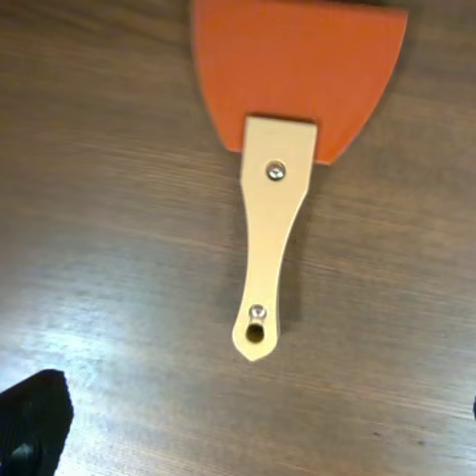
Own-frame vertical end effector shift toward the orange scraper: up
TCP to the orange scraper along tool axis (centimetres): 14.6
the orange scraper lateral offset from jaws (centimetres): right: 1.0
